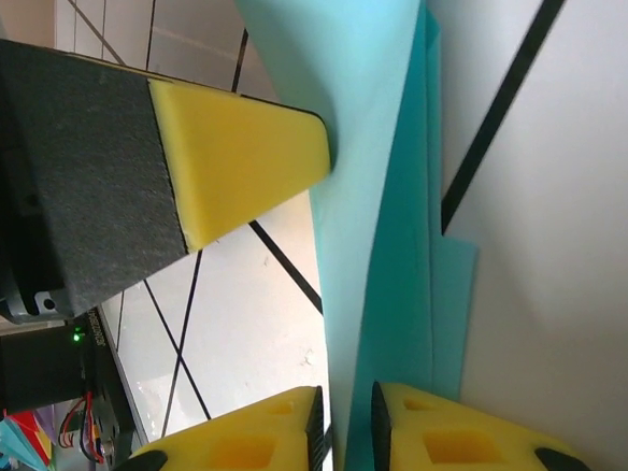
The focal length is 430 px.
You point straight at the paper at (336, 46) after moving 0.3 cm to the left and 7.1 cm up.
The distance from the camera to the paper at (336, 46) is 10.2 cm.
